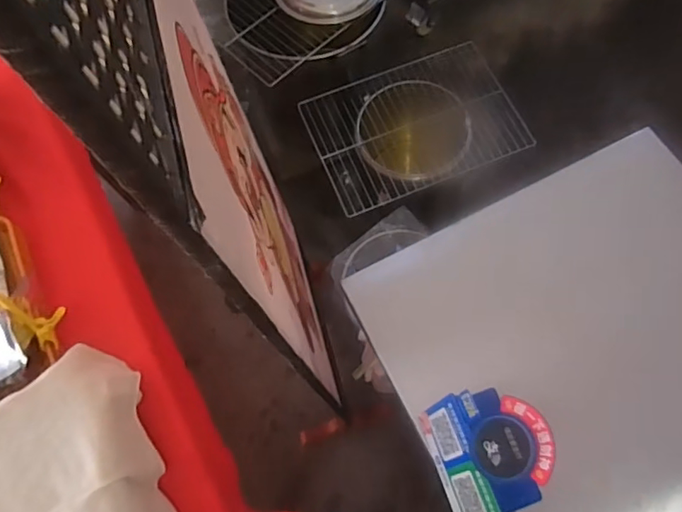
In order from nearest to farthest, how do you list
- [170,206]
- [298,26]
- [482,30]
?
[170,206], [298,26], [482,30]

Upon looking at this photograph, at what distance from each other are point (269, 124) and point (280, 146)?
0.09m

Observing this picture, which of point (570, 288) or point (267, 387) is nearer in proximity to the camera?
point (570, 288)

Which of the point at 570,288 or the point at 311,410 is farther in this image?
the point at 311,410

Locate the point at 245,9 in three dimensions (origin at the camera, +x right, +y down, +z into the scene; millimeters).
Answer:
(-275, -723, 1624)

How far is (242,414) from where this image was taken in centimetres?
161.5

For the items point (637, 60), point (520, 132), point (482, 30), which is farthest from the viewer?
point (482, 30)

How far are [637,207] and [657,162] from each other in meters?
0.08

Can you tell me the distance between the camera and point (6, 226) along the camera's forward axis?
1.02 m

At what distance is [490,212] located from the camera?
0.86 m

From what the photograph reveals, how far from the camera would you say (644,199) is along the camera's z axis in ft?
2.77

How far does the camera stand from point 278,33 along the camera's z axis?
153.4cm

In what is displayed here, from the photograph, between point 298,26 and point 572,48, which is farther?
point 572,48

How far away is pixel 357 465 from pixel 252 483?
1.182 feet

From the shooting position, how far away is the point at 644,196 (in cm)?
84.3

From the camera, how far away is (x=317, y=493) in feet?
4.87

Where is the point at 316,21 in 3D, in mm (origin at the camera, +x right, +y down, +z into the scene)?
(-67, -678, 1580)

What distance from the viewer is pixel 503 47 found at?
82.02 inches

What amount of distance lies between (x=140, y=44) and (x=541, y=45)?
197.9cm

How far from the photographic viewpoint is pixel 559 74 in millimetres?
1971

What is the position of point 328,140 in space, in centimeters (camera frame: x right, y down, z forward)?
(-3.1, -32.2, 150.9)

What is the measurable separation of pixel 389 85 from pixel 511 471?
4.109 ft

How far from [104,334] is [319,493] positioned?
2.717ft
